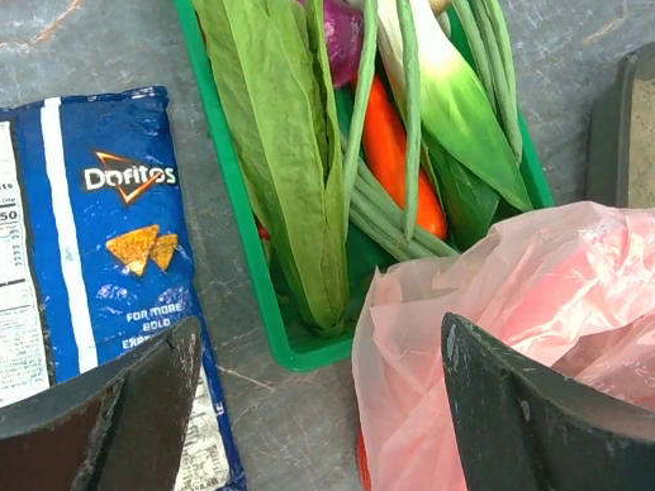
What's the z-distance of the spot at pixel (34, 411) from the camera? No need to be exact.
It's roughly 8 centimetres from the lens.
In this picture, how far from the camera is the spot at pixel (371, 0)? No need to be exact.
Roughly 35 centimetres.
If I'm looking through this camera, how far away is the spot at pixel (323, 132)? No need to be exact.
Around 33 centimetres.
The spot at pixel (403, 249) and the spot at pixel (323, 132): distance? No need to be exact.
The distance is about 10 centimetres.
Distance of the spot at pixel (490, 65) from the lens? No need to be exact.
Roughly 39 centimetres from the viewpoint.
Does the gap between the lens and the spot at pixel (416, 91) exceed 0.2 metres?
Yes
